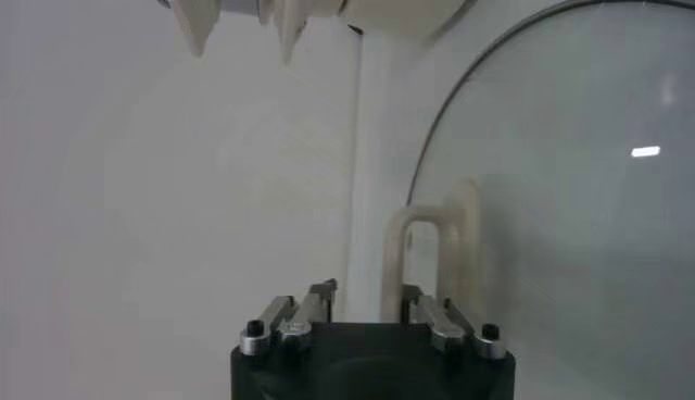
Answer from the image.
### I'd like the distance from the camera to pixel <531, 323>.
around 0.189 m

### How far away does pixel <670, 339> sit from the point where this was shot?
around 0.128 m

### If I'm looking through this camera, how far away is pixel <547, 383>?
around 0.177 m

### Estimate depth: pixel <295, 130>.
around 0.561 m

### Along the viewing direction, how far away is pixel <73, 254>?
around 0.487 m

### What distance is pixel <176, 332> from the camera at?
around 0.519 m

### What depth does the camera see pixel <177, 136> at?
around 0.520 m

